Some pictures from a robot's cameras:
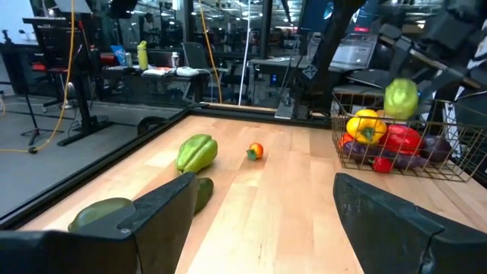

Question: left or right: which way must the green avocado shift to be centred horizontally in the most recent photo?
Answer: right

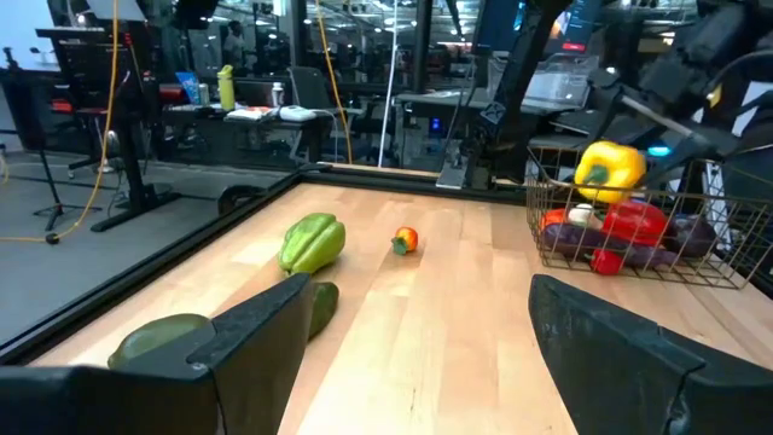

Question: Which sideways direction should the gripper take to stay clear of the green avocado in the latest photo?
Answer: right

